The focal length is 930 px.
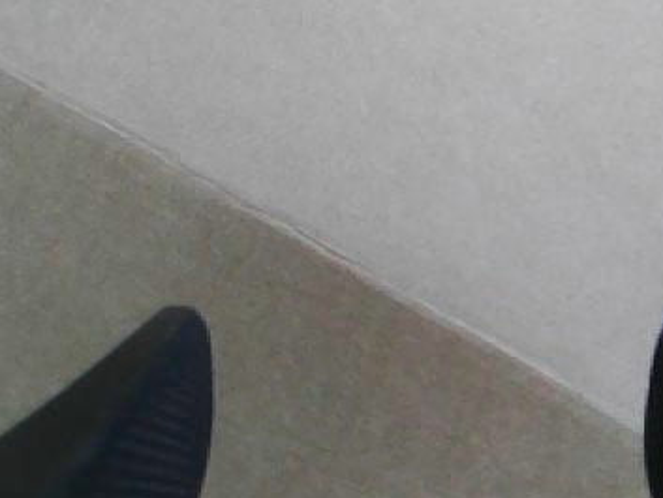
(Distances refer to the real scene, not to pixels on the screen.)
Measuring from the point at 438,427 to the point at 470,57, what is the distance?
0.089 metres

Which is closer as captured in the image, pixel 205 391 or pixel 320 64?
pixel 205 391

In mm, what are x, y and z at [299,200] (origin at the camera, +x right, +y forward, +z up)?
(-8, 225, 12)

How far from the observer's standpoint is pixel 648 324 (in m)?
0.218

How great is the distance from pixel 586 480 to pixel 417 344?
52 millimetres

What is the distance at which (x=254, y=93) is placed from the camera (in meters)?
0.221

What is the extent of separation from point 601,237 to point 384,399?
65mm

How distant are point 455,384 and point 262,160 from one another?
71 mm

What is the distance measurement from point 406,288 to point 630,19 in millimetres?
82

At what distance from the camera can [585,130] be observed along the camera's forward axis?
0.694ft

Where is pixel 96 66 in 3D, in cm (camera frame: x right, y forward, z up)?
(-5.6, 22.5, 4.4)

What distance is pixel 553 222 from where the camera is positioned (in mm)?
217

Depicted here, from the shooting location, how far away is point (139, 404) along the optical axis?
99mm

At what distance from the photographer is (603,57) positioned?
0.681ft

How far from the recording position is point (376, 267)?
0.737 feet

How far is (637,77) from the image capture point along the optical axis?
20.7 centimetres

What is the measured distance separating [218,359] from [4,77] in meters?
0.085

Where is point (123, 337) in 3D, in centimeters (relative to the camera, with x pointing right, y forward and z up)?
(-5.0, 23.6, -2.1)

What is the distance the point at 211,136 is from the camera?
0.736ft
